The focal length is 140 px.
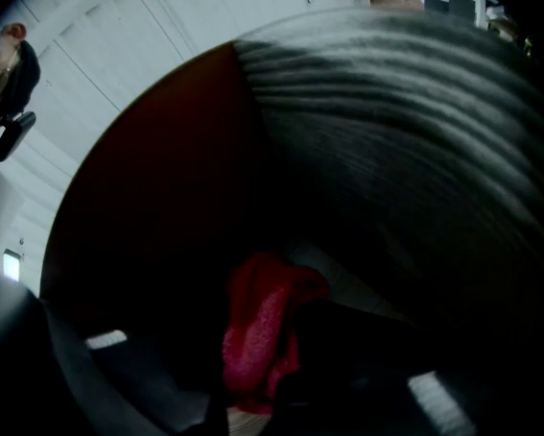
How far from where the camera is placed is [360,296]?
4.07 inches

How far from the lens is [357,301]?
0.335 ft

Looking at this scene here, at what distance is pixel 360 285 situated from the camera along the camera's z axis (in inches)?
4.23

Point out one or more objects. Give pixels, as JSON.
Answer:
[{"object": "red cloth", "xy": [257, 326]}]

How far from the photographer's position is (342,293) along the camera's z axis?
0.107 meters

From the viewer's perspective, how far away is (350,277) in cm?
11.2
